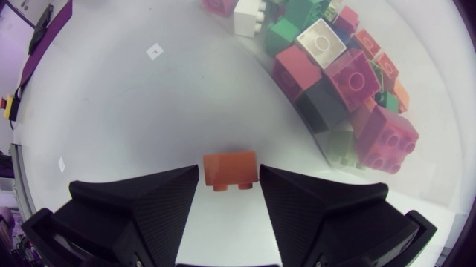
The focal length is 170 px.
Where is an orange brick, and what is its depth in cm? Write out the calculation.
Location: (236, 174)
Opposite edges: (229, 153), (232, 184)
Size in pixels = √((232 − 229)² + (184 − 153)²) = 31 px
True size ≈ 2.2 cm
Depth = focal length × true size / size in pixels = 170 × 2.2 / 31 = 12.1 cm
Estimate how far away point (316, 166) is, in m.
0.124
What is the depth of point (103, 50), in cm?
16.1
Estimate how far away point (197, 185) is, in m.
0.126
